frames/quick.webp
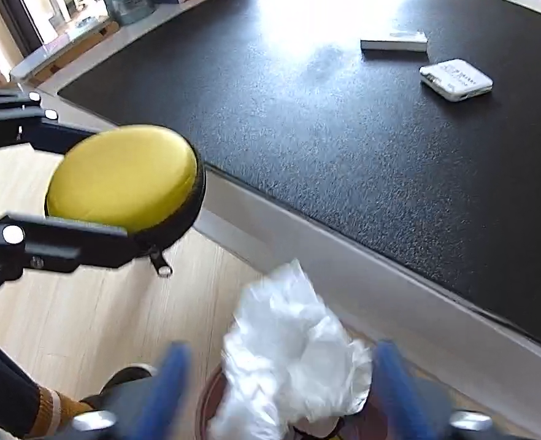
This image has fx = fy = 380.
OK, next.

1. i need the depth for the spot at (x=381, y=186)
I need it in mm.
190 mm
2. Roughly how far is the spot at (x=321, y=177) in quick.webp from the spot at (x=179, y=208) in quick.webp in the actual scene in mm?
83 mm
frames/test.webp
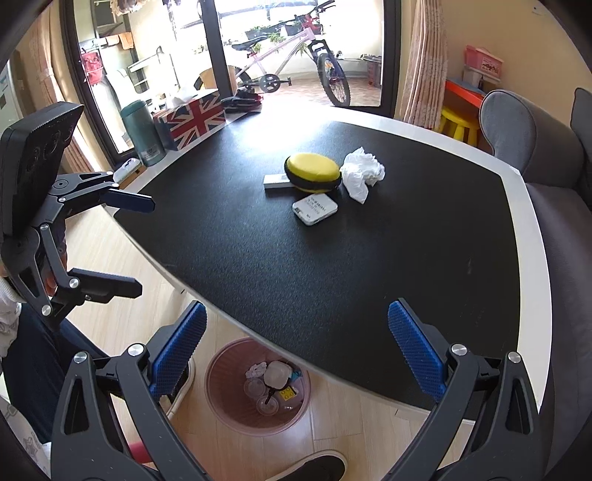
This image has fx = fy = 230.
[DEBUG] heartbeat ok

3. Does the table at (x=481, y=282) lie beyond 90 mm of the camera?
yes
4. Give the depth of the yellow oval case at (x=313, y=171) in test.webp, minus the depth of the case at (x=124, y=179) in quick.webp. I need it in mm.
122 mm
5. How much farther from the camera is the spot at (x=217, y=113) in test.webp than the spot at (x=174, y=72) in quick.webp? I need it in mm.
184 mm
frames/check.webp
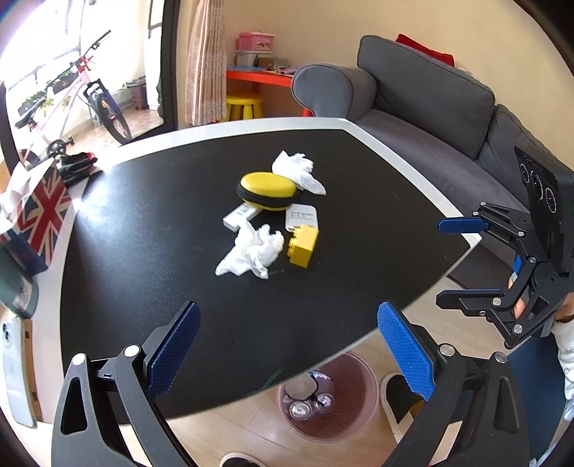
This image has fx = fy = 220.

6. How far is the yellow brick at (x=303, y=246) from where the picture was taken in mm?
218 mm
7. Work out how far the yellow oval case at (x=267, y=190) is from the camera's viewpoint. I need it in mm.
250 mm
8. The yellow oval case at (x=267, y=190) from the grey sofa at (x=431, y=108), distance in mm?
1091 mm
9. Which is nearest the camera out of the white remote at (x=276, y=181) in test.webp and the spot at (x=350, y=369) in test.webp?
the spot at (x=350, y=369) in test.webp
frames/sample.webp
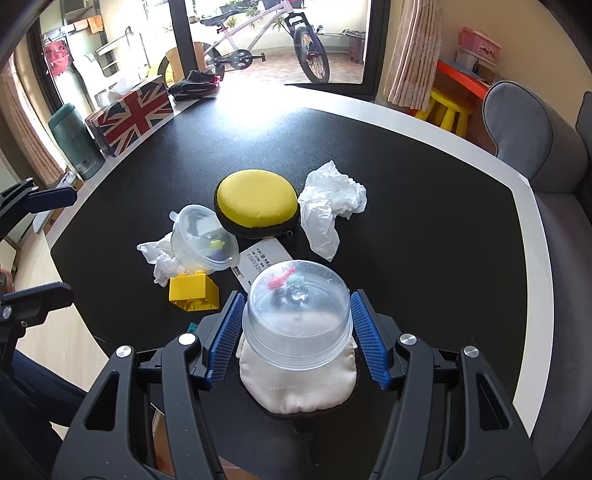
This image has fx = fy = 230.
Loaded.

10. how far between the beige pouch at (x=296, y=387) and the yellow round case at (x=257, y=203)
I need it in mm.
142 mm
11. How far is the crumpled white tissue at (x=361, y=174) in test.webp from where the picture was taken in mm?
274 mm
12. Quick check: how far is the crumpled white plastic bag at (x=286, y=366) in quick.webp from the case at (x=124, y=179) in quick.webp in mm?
102 mm
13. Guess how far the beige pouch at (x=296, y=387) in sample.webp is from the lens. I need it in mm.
126 mm
